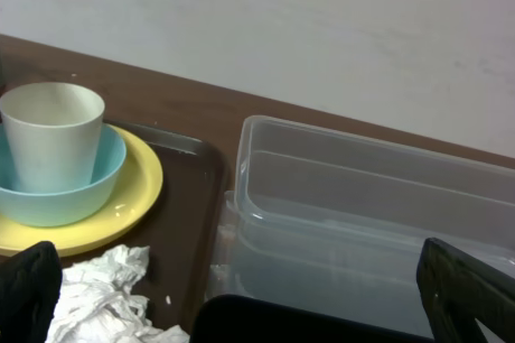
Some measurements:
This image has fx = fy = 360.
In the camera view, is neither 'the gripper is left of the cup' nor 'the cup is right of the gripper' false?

no

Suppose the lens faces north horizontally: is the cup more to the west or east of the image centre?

west

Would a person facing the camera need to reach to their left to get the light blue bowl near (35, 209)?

no

